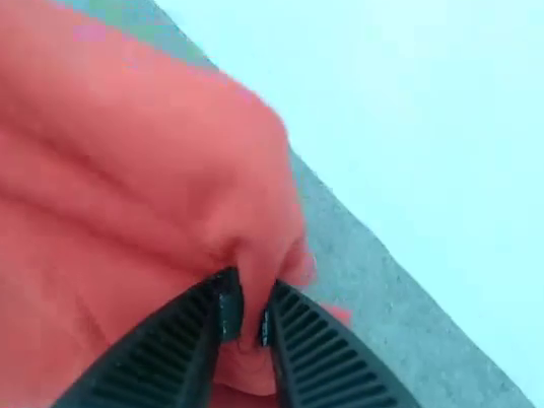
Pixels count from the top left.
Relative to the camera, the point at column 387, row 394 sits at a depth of 87 mm.
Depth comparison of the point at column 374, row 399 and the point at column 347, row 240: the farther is the point at column 347, row 240.
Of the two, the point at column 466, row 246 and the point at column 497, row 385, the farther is the point at column 497, row 385.
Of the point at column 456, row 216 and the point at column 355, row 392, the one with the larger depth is the point at column 456, row 216.
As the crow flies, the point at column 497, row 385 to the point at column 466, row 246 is 176 mm.
